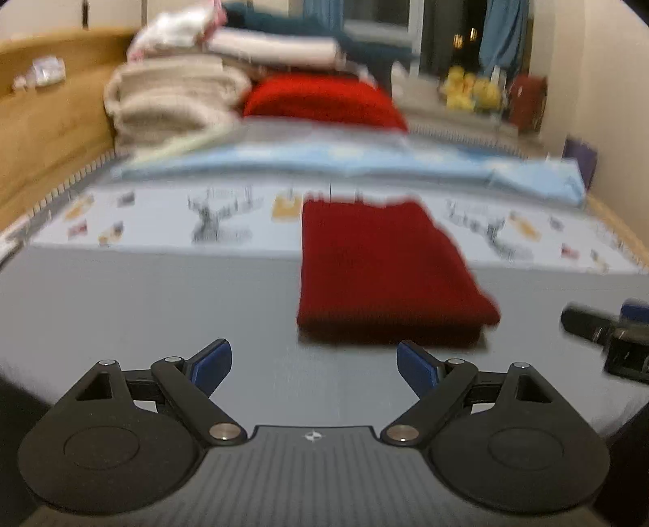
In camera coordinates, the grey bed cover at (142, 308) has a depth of 41 centimeters.
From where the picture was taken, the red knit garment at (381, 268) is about 40 centimeters away.
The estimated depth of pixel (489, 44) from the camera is 141 centimeters.
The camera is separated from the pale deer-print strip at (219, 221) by 61 centimeters.
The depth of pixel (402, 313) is 35 centimeters.
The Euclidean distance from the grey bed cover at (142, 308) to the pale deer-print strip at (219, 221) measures 27 centimeters.
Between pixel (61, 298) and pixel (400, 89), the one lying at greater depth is pixel (400, 89).
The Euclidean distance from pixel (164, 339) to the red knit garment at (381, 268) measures 31 centimeters.
